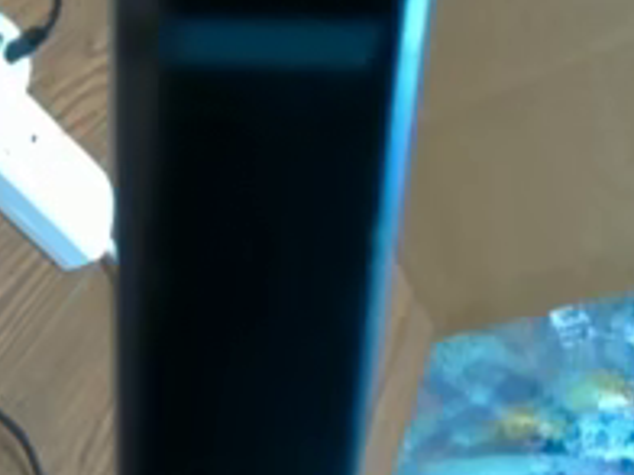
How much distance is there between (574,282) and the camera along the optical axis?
0.99m

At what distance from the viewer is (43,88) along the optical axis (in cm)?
62.5

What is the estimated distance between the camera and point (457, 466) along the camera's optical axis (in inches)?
45.06

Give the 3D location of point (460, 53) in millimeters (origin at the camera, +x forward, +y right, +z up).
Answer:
(913, 115, 150)

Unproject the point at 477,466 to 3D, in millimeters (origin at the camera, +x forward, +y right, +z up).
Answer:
(1138, 167, -246)

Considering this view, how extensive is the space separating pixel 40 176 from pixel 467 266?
0.54 meters

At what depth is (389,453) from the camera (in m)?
0.88

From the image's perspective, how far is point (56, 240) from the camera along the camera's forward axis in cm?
57.5

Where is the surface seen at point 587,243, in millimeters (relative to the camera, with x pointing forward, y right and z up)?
(971, 232, -8)

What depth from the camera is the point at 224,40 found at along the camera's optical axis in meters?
0.04

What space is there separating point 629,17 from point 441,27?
14.2 cm

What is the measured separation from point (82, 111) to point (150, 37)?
0.63 meters

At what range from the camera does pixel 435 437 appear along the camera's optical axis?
1132 mm

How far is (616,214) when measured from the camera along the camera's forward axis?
951 millimetres

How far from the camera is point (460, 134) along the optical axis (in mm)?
948
